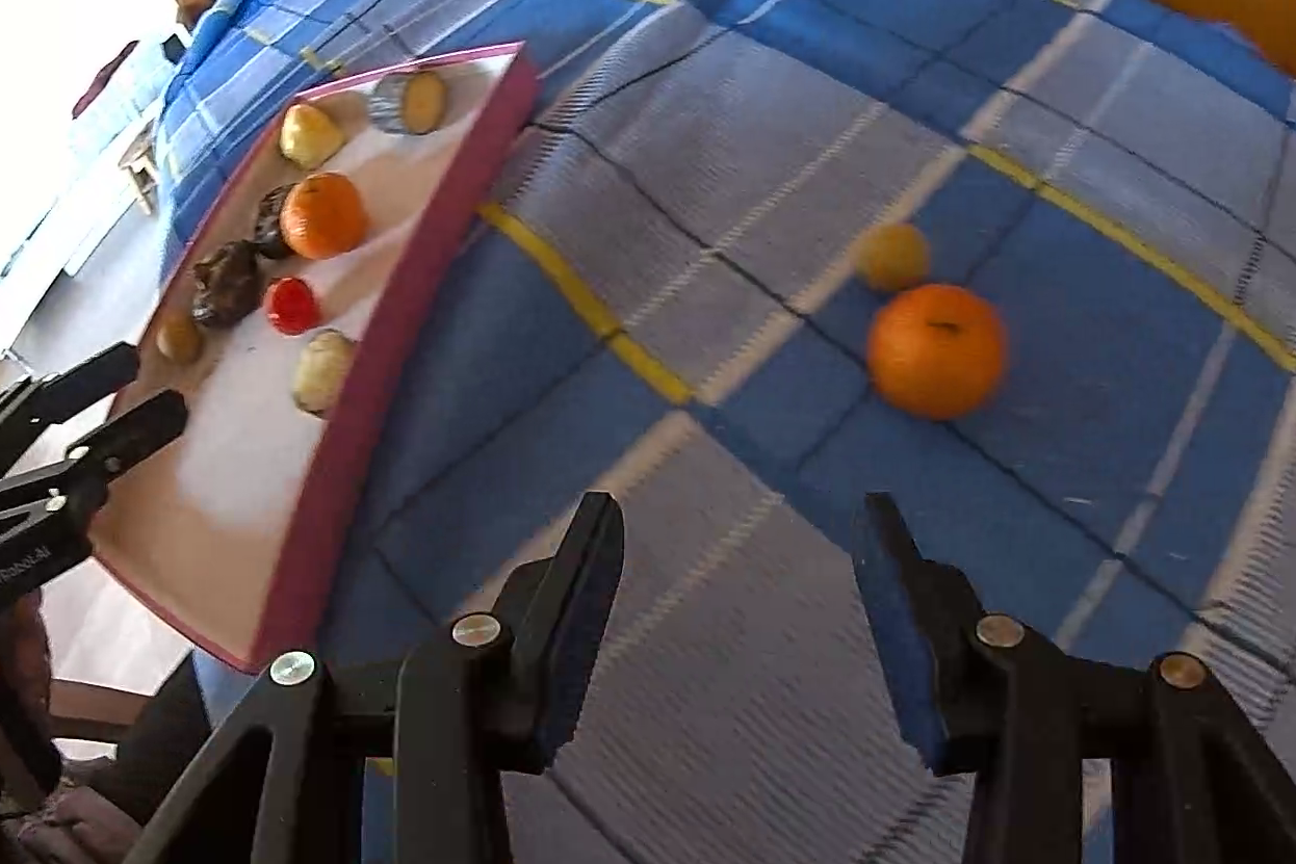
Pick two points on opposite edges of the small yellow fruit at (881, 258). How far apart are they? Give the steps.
Physical size ~ 2.6 cm
Edge pixels: (854, 258), (930, 258)
Apparent size = 930 - 854 = 76 px
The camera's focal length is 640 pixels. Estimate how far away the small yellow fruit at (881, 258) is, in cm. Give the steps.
Depth = focal length * physical size / apparent size = 640 * 2.6 / 76 = 21.9 cm
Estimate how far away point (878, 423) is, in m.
0.194
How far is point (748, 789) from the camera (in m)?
0.141
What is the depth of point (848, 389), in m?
0.202
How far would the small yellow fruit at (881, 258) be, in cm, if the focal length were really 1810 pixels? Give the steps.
Depth = focal length * physical size / apparent size = 1810 * 2.6 / 76 = 61.9 cm
